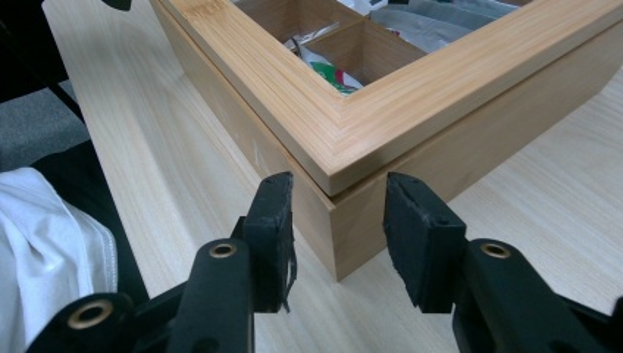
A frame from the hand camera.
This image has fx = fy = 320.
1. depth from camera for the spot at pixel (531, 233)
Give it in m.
Estimated at 0.168 m.
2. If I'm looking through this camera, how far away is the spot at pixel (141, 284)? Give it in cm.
About 22.7 cm.
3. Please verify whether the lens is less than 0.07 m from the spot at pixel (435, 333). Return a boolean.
false
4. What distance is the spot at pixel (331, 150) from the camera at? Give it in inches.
It's about 3.7 in away.
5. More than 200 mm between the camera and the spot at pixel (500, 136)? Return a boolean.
false
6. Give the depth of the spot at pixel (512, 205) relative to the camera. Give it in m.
It's 0.178 m away.
